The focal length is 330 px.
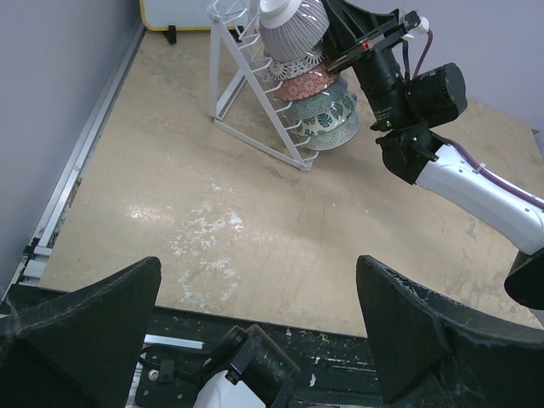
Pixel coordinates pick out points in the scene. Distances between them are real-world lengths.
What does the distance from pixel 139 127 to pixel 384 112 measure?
386 mm

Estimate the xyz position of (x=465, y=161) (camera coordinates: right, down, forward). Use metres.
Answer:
(0.265, -0.063, 0.459)

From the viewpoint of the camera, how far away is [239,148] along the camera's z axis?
0.593 metres

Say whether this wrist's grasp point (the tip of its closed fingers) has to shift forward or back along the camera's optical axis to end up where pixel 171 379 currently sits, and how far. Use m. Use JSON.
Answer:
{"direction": "forward", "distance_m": 0.257}

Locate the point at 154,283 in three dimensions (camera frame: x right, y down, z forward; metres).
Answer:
(-0.052, 0.033, 0.141)

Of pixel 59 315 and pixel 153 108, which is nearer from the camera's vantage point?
pixel 59 315

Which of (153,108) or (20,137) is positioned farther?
(153,108)

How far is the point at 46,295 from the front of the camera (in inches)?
16.08

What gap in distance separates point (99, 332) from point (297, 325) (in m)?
0.433

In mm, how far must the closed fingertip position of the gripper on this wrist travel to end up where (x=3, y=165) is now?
369

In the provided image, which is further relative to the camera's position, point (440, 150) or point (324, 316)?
point (324, 316)

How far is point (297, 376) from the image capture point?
0.338 meters

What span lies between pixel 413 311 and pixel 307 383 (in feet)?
1.435

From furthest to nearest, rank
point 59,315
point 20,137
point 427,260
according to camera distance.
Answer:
point 427,260, point 20,137, point 59,315

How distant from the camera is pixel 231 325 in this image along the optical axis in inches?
18.51

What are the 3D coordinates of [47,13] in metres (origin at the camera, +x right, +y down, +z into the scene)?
(-0.262, -0.221, 0.374)

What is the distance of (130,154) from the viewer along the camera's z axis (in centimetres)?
51.6

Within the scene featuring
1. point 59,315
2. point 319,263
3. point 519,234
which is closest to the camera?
point 59,315

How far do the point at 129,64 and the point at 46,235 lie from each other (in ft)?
1.095

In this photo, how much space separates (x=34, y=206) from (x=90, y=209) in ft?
0.219

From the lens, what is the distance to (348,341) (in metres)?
0.519

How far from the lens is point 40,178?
1.441ft

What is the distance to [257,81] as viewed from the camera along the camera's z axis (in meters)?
0.495

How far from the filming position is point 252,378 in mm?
307

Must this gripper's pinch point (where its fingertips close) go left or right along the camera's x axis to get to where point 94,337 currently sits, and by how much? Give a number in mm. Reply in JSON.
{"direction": "left", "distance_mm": 44}

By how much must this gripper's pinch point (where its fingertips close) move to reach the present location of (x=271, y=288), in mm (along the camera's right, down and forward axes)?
(1, 100, 360)

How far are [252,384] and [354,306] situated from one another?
0.285 meters
